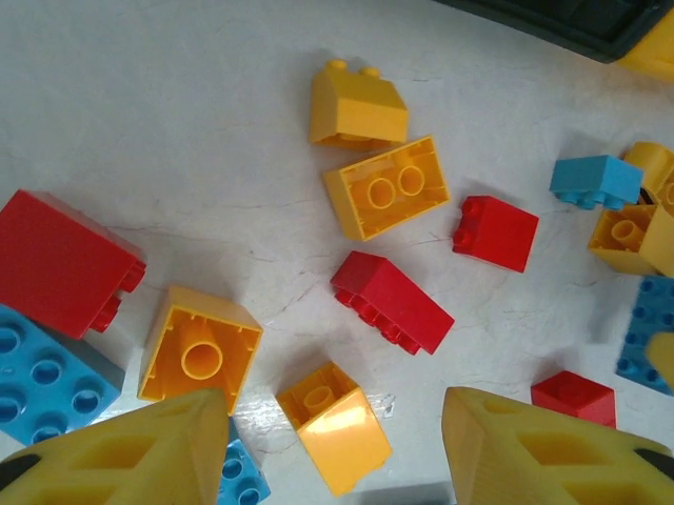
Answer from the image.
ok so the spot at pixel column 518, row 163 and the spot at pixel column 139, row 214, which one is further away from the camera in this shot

The spot at pixel column 518, row 163.

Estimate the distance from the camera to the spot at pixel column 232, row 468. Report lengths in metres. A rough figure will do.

0.17 m.

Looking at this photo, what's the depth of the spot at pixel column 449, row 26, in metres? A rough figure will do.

0.21 m.

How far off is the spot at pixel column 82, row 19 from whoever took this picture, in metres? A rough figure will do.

0.15 m.

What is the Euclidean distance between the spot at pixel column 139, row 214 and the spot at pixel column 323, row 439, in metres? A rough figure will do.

0.12 m.

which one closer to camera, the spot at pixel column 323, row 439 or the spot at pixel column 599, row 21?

The spot at pixel column 323, row 439.

